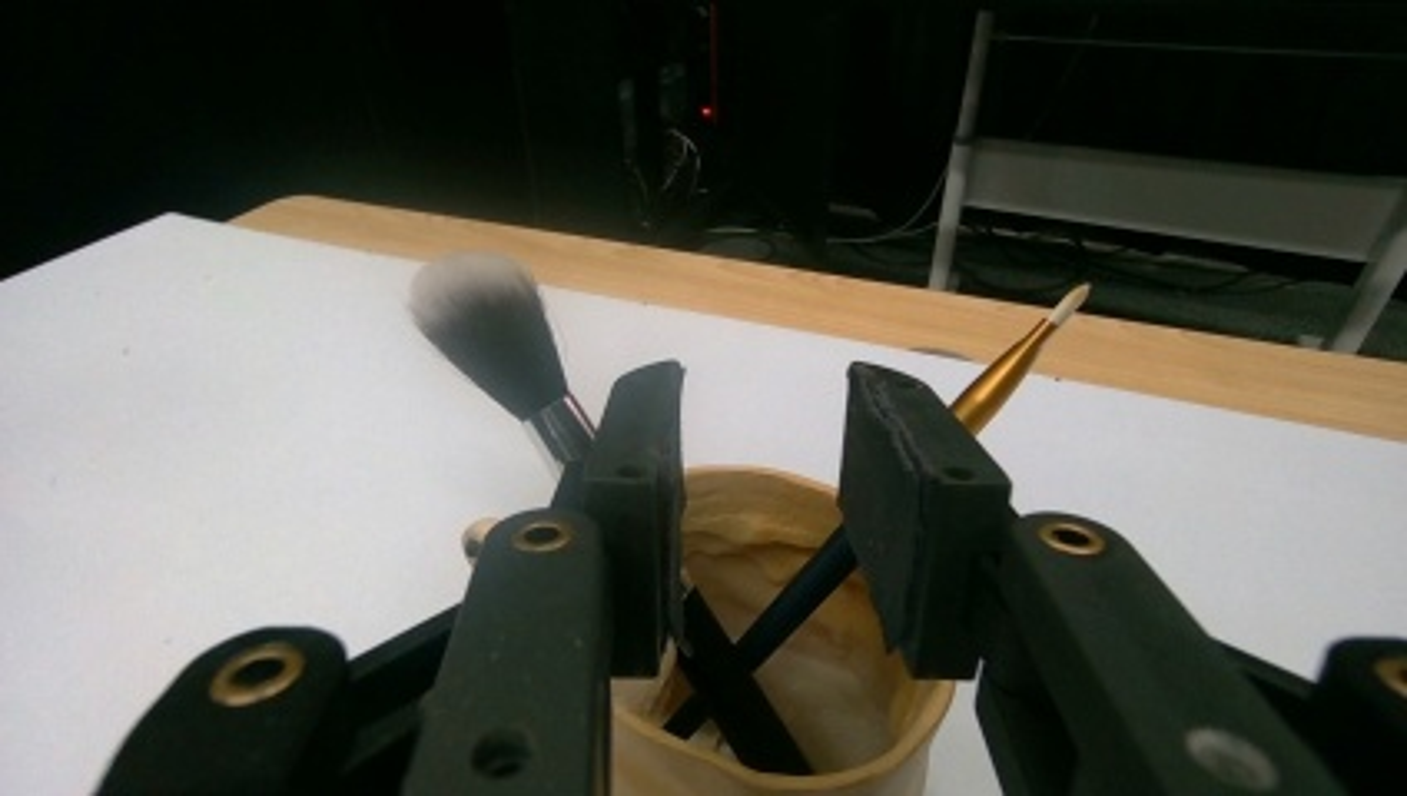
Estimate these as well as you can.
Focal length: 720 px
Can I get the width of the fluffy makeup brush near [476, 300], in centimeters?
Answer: 1.7
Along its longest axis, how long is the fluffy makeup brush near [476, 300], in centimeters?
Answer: 3.8
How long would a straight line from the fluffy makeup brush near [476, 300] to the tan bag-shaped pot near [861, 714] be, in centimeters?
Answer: 13.6
